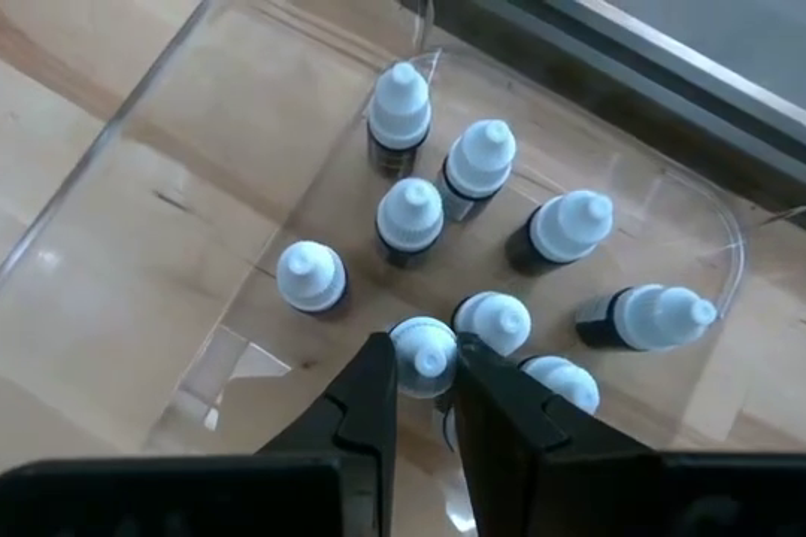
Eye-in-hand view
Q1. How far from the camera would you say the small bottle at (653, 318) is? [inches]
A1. 4.9 in

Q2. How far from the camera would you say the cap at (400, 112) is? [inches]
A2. 5.0 in

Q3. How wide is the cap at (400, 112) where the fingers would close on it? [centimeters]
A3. 1.6 cm

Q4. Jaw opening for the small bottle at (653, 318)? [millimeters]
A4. 17 mm

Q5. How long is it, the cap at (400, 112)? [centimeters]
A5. 2.4 cm

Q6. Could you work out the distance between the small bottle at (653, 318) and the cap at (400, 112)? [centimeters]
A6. 8.5 cm

